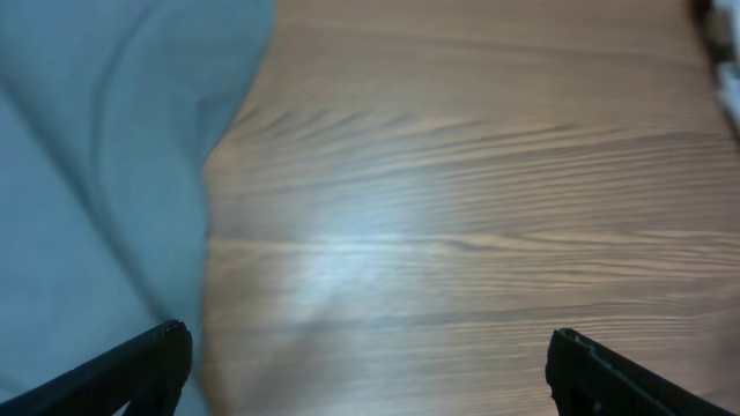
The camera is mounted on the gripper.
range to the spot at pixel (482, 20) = 0.415 m
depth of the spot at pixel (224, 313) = 0.301 m
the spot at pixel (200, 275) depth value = 0.279 m
